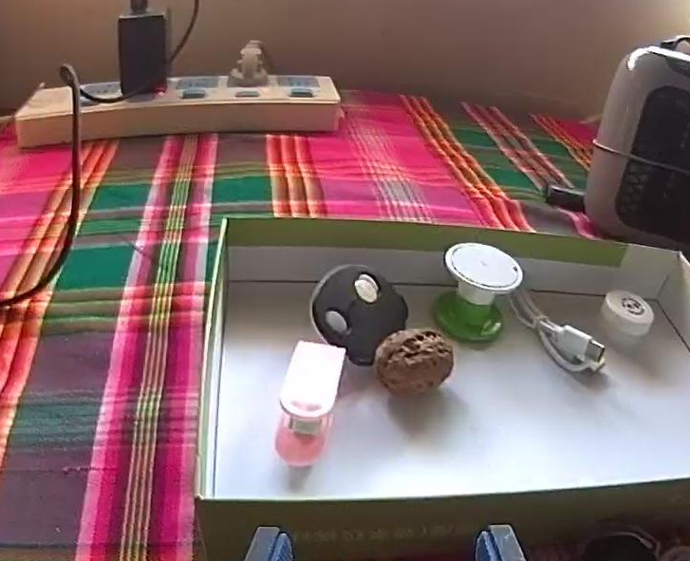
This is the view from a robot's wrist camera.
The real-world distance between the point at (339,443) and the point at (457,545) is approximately 5.7 centimetres.
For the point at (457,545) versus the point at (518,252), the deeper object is the point at (518,252).
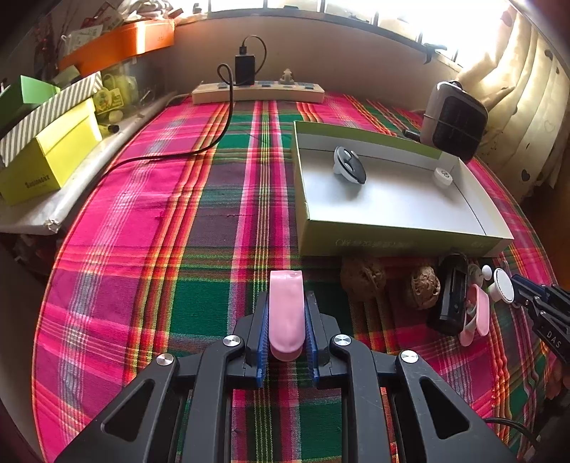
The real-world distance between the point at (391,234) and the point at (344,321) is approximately 6.2 centimetres.
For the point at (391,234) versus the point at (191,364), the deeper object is the point at (391,234).
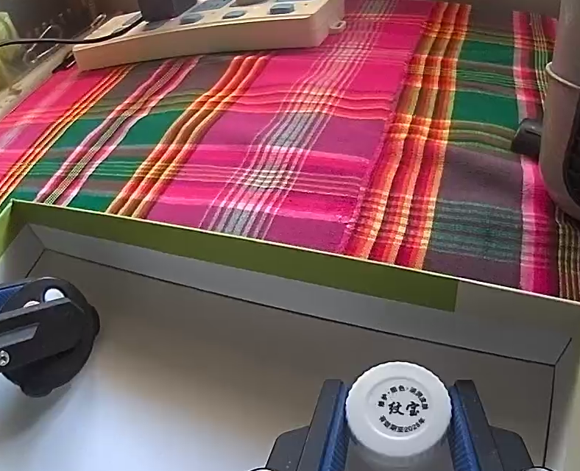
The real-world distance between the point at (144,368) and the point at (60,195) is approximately 14.6 centimetres.
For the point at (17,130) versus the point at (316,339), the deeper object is the point at (17,130).
